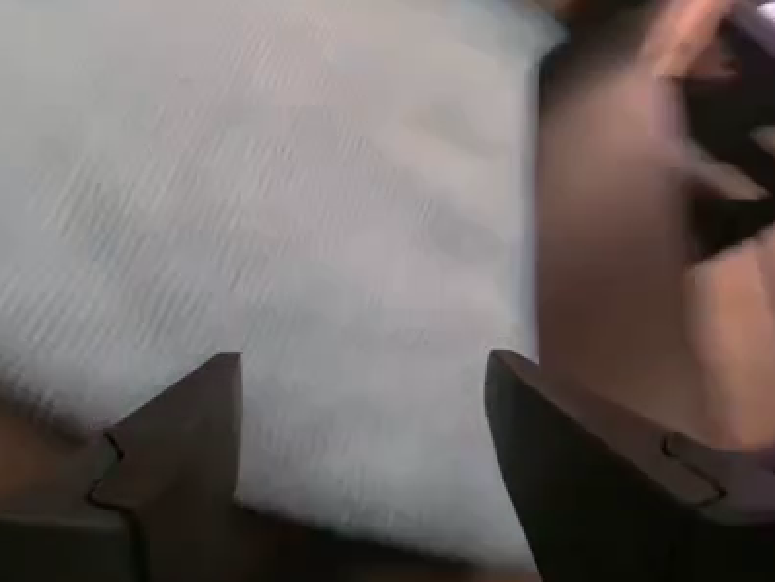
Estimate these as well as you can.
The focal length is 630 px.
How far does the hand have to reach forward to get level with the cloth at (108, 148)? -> 0.042 meters along the approach axis.
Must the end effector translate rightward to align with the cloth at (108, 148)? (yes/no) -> no
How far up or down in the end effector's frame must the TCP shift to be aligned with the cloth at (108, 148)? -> You'd move 0.034 meters up.
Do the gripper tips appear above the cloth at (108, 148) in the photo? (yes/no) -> No.
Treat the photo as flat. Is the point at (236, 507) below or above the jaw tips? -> In the photo, the point at (236, 507) is below the jaw tips.
